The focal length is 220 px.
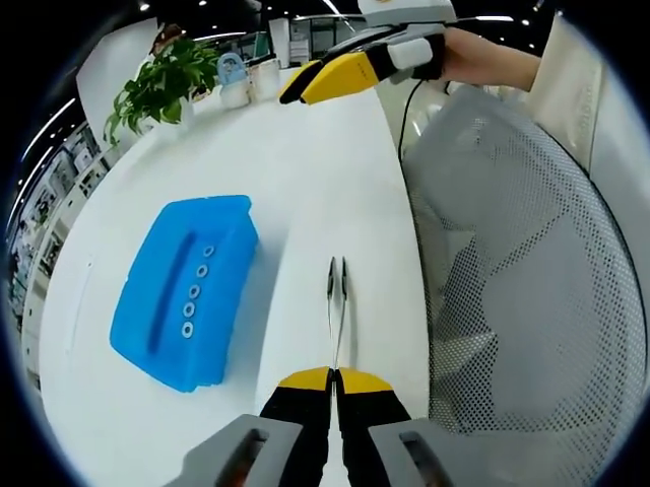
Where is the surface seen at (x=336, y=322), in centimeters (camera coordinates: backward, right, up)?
(-16.8, 0.0, -4.8)

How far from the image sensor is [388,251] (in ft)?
0.661

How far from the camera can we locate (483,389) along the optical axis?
12.2cm

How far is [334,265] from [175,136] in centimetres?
68.7

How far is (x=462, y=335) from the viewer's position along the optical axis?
0.173m

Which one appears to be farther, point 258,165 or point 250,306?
point 258,165

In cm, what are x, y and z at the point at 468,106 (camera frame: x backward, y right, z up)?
(-16.7, 15.8, 18.8)

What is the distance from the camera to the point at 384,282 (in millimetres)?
185

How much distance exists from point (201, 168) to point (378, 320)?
1.231ft

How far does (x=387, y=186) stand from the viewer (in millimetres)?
251

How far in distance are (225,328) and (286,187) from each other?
0.602ft

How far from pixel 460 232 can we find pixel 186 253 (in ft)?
1.042

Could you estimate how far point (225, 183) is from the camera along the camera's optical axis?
26.9 cm

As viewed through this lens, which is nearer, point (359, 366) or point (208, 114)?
point (359, 366)

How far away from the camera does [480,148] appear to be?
0.176 m

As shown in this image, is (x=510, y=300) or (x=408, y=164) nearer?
(x=510, y=300)

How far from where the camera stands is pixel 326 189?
0.820 ft
